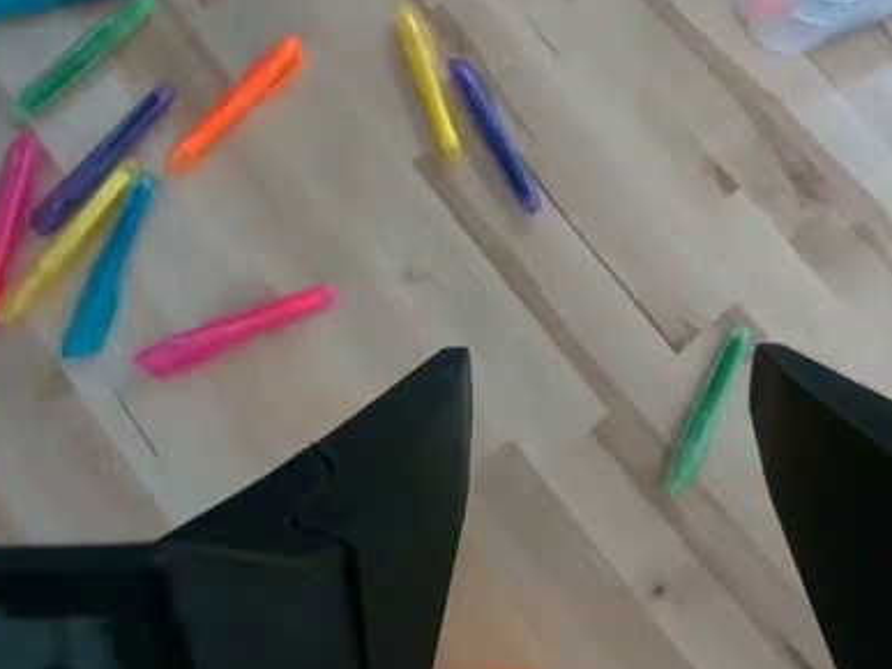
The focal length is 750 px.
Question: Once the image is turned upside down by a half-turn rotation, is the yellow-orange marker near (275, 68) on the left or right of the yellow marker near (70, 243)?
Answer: left

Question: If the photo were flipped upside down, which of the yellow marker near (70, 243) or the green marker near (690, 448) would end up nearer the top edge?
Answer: the green marker

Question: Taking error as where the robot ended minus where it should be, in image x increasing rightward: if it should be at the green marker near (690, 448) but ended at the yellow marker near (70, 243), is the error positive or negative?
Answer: negative

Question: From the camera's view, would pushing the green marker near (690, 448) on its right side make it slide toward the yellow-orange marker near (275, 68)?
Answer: yes

